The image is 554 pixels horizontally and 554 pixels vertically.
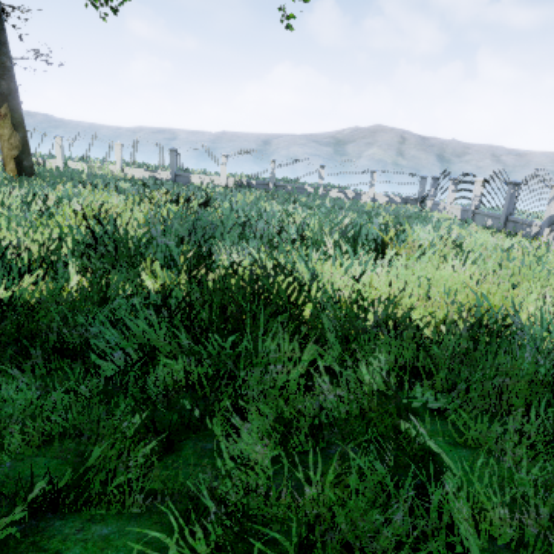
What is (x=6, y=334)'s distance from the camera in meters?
4.64

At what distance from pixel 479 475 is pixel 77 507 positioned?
251cm

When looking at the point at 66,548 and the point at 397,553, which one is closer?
the point at 397,553

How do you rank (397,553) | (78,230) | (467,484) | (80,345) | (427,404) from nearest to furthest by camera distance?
(397,553) → (467,484) → (427,404) → (80,345) → (78,230)

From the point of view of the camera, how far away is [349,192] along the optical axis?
31366 millimetres

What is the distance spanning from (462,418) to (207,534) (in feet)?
8.08

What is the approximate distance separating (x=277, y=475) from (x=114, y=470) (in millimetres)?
1000

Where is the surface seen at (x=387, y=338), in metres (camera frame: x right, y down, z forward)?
(1.21, 0.69, 5.16)

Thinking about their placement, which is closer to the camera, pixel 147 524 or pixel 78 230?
pixel 147 524

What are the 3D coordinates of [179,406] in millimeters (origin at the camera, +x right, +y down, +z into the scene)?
(-751, 1034, 3793)

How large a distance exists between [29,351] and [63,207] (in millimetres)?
6751

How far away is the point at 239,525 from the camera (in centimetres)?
232

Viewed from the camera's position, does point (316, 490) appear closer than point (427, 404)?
Yes

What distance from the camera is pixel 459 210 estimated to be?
80.6ft

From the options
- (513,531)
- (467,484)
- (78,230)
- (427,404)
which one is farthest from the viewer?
(78,230)

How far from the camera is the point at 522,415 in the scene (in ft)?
13.3

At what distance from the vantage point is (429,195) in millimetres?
29310

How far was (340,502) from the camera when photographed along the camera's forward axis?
2.67 m

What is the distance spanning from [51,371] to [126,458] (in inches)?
64.6

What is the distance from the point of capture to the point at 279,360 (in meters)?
4.42

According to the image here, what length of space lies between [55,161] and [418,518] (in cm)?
3252

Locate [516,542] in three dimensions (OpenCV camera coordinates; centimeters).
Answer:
(134, 148, 248)

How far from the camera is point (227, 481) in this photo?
8.72 feet
